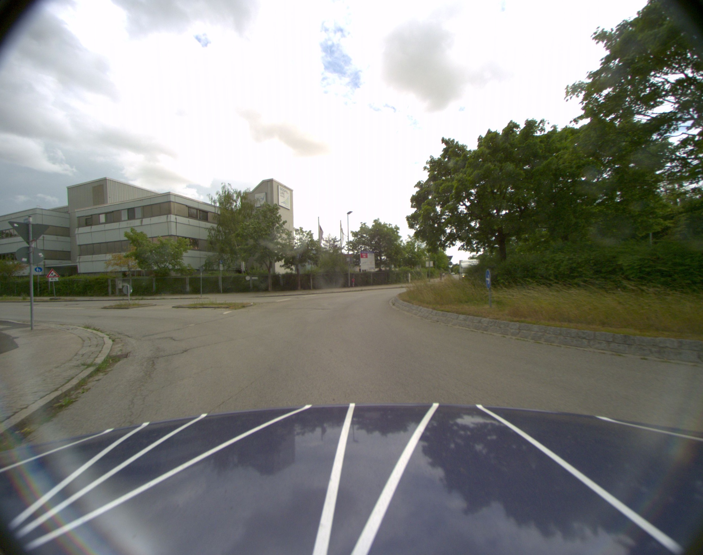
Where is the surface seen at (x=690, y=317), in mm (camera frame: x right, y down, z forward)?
(5637, 616, 4127)

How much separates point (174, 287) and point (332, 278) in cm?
1548

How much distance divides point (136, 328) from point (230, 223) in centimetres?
2604

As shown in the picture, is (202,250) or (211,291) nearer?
(211,291)

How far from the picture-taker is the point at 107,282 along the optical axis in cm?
2516

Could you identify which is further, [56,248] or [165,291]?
[56,248]

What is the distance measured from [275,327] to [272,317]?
2088 millimetres

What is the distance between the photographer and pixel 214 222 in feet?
124

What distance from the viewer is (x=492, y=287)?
8454 millimetres

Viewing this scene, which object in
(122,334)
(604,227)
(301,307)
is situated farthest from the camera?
(604,227)

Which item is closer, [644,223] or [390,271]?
[644,223]

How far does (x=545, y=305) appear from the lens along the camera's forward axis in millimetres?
5746

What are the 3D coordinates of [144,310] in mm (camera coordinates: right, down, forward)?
(-11882, 1727, 14063)

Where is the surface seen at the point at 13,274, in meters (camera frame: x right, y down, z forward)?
(-40.25, -0.73, 29.26)

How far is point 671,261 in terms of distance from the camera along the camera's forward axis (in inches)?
240

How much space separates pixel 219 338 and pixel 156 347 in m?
1.45

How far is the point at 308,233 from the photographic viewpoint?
2319 centimetres

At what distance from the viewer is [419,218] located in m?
11.6

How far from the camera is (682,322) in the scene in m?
4.18

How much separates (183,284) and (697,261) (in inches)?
1212

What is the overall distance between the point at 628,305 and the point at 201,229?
140ft

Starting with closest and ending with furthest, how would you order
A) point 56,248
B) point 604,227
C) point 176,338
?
point 176,338 < point 604,227 < point 56,248

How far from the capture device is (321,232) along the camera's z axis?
31937 mm
